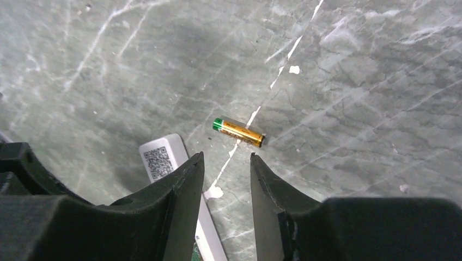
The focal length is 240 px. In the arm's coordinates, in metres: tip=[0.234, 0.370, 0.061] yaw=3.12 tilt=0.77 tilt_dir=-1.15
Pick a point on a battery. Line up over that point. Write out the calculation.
Battery: pixel (239, 132)
Going straight down, the gripper lands at: (247, 144)
Error right in the image ≈ -0.006 m
Error up in the image ≈ 0.009 m
Image right, in the arm's axes = (cos(yaw), sin(yaw)) = (cos(3.12), sin(3.12)) = (-1.000, 0.022)
Image up, in the arm's axes = (-sin(yaw), cos(yaw)) = (-0.022, -1.000)
Move = error right * image right + error up * image up = -0.006 * (-1.000, 0.022) + 0.009 * (-0.022, -1.000) = (0.006, -0.009) m
Target = tip + move = (0.234, 0.370) + (0.006, -0.009) = (0.240, 0.361) m
Distance to move = sqrt(0.006^2 + (-0.009)^2) = 0.011 m
Lined up before the move (within 0.02 m)? 0.011 < 0.02, so yes
